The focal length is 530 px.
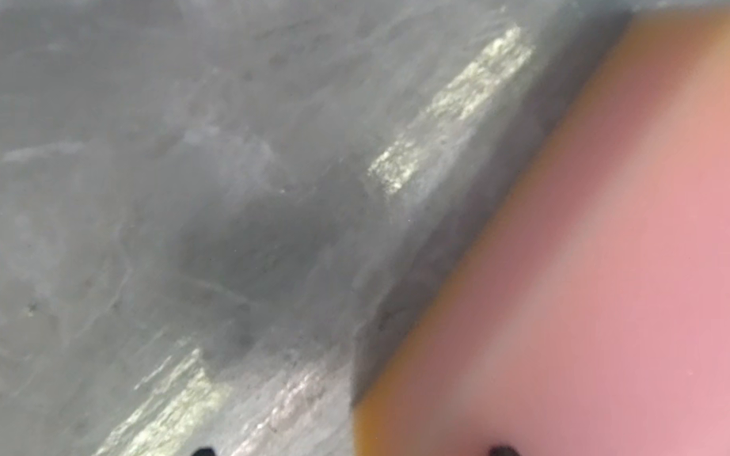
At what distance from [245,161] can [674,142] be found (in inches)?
2.97

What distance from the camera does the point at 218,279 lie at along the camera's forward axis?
0.113 m

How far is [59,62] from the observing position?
9.8 cm

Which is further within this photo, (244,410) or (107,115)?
(244,410)

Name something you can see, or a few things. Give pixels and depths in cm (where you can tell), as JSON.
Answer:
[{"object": "pink sponge", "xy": [704, 285]}, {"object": "grey marbled floor", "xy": [22, 80], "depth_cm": 9.8}]

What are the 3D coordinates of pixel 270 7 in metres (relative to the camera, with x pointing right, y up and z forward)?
(-0.018, 0.040, 0.098)

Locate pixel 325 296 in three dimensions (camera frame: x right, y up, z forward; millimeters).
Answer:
(-9, -13, 117)

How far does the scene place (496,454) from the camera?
94mm

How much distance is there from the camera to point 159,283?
11.3cm

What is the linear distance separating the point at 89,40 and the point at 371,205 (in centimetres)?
6.3

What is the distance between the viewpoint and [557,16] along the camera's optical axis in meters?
0.104

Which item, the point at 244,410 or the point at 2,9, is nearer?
the point at 2,9

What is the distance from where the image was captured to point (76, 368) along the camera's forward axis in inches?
4.59

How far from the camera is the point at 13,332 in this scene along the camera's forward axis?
0.113 m

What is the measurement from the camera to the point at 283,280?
11.5 cm

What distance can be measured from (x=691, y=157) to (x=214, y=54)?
0.274ft

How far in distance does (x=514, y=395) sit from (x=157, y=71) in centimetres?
8.5
